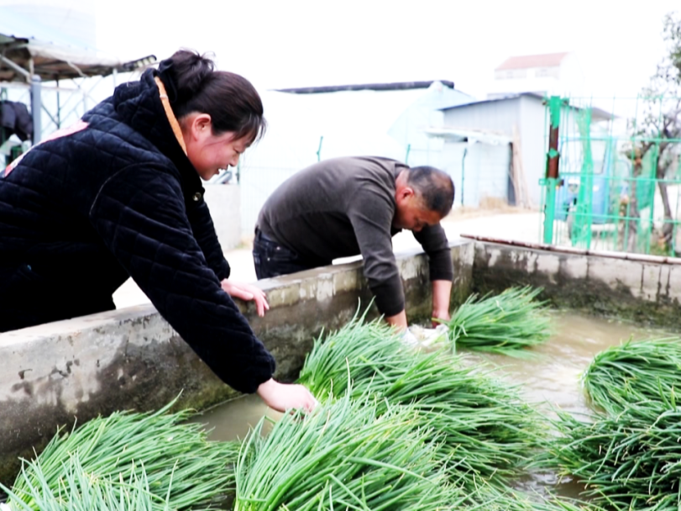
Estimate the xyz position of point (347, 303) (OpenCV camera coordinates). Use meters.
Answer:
(0.03, 0.24, 3.29)

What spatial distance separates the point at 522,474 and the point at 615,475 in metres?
0.30

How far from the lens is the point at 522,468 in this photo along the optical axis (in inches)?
81.3

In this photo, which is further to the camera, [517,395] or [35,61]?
[35,61]

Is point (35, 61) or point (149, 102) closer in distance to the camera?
point (149, 102)

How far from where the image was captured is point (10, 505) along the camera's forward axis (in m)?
1.40

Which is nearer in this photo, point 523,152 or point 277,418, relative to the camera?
point 277,418

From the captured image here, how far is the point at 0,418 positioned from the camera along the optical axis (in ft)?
5.83

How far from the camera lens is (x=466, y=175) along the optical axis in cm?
1987

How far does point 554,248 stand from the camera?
4.35m

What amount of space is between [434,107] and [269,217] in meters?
17.8

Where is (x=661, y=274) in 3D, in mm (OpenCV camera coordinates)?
(1933, 114, 4025)

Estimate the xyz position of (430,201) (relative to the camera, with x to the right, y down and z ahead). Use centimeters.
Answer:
(42, -25, 307)

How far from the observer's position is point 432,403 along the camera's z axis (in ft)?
6.99

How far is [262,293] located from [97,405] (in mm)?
771

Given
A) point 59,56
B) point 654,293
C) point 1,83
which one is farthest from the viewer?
point 59,56

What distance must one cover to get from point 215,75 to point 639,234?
28.6 feet

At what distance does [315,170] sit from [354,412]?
1836 millimetres

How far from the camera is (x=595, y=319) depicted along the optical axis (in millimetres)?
4161

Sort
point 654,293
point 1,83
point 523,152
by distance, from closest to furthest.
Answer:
point 654,293
point 1,83
point 523,152

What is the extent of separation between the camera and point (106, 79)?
10.7 metres

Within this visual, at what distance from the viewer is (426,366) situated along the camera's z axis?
2255 mm

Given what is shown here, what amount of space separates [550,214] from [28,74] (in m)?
6.10
